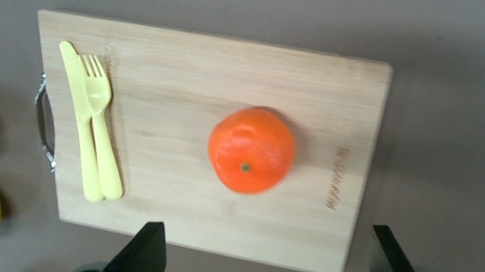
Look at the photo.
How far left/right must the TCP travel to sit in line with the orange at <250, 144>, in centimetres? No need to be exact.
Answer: Approximately 2 cm to the left.
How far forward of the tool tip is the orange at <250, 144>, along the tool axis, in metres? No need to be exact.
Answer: Roughly 0.12 m.
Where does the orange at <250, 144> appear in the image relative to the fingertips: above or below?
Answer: The orange at <250, 144> appears above the fingertips in the image.
